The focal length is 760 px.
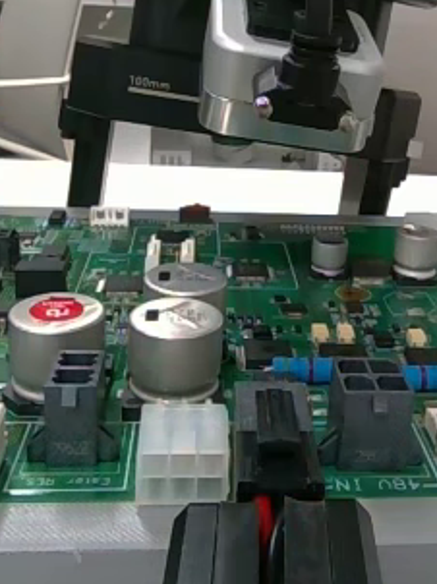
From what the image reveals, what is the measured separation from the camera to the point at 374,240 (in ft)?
0.752

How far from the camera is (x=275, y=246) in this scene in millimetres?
230

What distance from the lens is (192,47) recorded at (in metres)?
0.229

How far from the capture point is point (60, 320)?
153 millimetres

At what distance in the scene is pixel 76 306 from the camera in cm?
15.8

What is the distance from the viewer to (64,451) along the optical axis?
135 mm

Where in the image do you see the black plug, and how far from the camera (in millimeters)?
[275,447], 116 millimeters

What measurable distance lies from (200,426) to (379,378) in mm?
35

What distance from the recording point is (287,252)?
0.227 meters

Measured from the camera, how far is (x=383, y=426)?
134mm

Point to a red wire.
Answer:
[265,521]

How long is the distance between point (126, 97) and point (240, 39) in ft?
0.246

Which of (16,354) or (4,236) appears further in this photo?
(4,236)

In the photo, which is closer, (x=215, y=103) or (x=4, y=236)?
(x=215, y=103)

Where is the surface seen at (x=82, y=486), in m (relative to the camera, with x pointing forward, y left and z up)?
(0.131, 0.022, -0.031)

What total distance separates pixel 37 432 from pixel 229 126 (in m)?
0.074

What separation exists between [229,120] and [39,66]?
162.5 cm

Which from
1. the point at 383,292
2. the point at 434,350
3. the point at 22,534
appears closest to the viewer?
the point at 22,534

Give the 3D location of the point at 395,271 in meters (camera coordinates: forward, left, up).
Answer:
(0.208, -0.049, 0.006)
